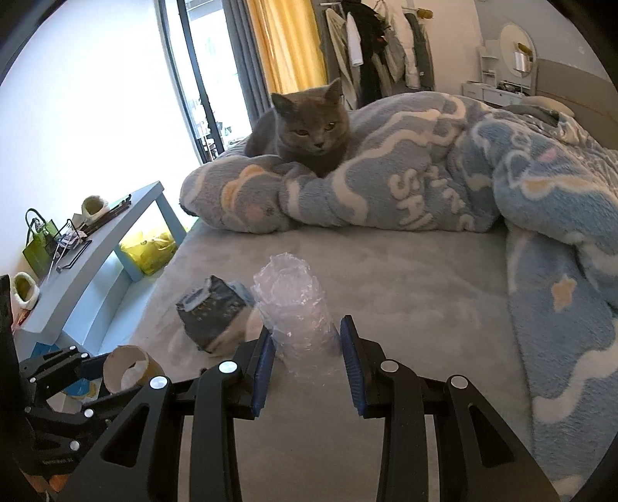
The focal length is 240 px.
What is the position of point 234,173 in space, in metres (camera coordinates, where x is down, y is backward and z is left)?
(-0.115, -0.288, 0.098)

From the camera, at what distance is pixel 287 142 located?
303mm

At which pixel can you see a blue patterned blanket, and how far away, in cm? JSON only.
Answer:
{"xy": [444, 182], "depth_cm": 27.8}

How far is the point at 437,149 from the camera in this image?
289mm

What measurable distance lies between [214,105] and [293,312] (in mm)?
2474

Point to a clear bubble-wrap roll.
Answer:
(294, 305)

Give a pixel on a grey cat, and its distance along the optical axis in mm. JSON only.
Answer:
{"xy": [305, 131], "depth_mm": 283}

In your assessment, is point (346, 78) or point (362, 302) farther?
point (346, 78)

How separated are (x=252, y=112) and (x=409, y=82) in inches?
50.16

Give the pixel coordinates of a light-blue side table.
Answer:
(97, 251)

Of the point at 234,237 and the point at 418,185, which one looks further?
the point at 234,237

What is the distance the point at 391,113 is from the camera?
291 millimetres

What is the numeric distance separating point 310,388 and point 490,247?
0.275 m

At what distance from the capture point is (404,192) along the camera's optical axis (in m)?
0.264

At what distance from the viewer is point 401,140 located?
26.4cm

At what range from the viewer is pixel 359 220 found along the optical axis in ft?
0.948

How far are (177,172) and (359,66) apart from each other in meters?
1.664

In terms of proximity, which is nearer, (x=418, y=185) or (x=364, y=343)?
(x=364, y=343)

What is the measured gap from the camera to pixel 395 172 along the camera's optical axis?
10.21 inches

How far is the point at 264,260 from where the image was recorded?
11.34 inches

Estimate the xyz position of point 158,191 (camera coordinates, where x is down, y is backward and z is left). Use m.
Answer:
(-0.263, -0.742, 0.568)
